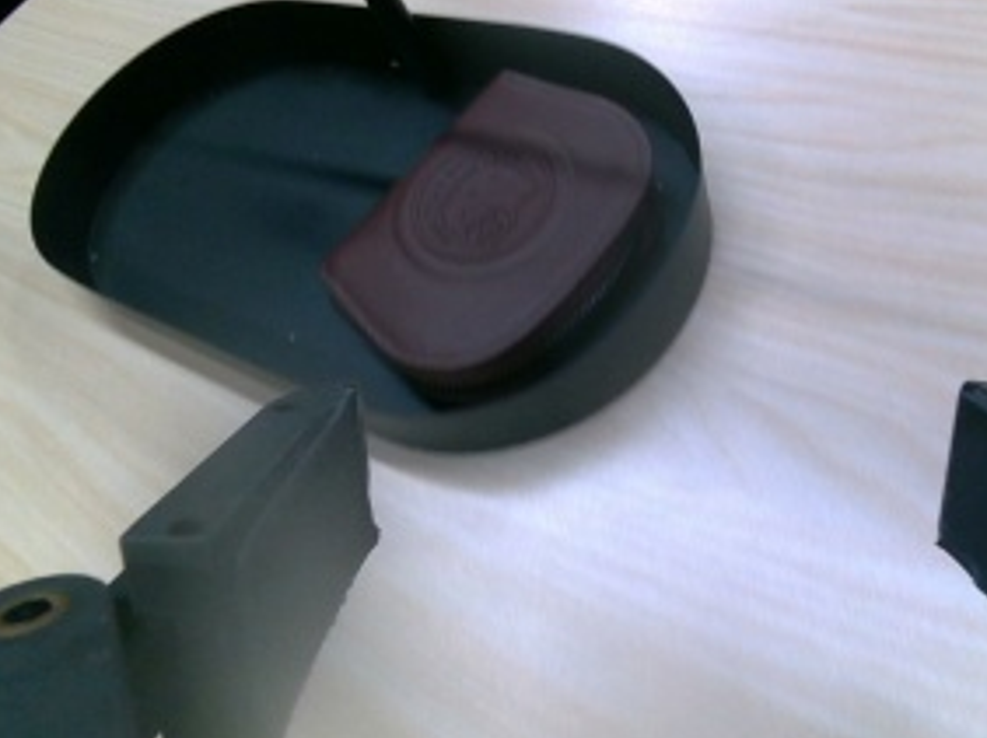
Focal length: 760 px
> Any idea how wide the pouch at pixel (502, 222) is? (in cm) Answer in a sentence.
The width across the pouch at pixel (502, 222) works out to 10.7 centimeters.
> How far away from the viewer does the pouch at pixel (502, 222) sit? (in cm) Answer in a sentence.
Looking through the camera, the pouch at pixel (502, 222) is about 23.7 centimeters away.
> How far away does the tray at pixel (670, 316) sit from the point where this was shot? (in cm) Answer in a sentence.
The camera is separated from the tray at pixel (670, 316) by 22.6 centimeters.
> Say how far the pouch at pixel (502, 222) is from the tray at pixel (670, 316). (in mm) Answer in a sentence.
The distance of the pouch at pixel (502, 222) from the tray at pixel (670, 316) is about 60 millimeters.
